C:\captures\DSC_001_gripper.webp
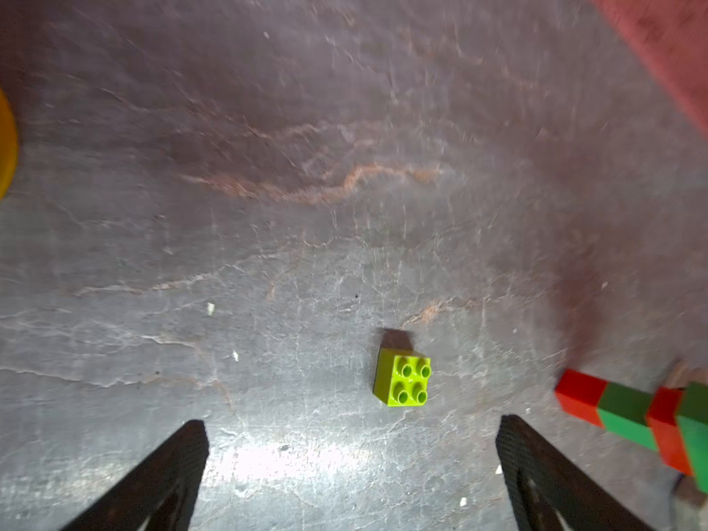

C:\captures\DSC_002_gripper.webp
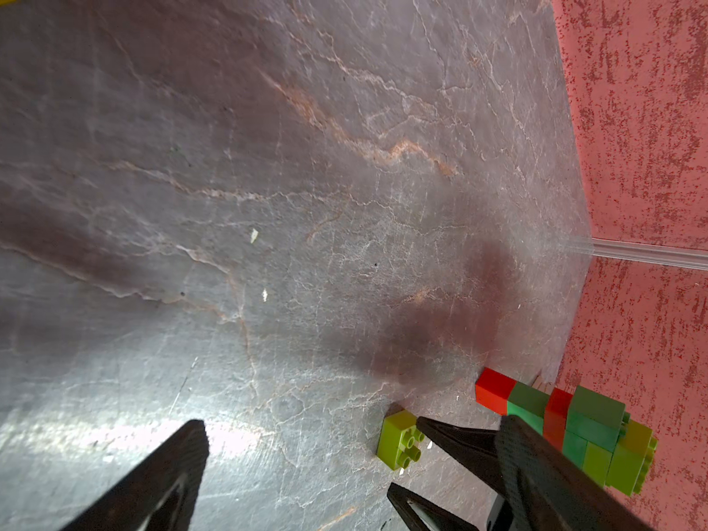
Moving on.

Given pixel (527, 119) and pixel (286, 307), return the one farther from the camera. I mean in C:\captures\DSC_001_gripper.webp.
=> pixel (527, 119)
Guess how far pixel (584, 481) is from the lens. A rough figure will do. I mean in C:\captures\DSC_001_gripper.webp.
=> about 7 centimeters
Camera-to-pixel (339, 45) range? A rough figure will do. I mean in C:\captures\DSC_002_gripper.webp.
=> about 16 centimeters
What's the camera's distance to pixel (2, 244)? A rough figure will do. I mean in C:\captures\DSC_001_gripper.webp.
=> about 13 centimeters
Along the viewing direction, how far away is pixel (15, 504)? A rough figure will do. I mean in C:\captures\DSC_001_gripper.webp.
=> about 13 centimeters
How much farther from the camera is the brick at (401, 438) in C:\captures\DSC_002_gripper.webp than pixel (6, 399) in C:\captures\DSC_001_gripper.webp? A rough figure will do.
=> 11 centimeters
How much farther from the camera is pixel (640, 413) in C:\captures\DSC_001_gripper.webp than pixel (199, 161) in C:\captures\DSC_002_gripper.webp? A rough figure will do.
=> 14 centimeters
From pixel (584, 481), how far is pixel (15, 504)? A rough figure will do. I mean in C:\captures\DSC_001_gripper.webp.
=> about 22 centimeters
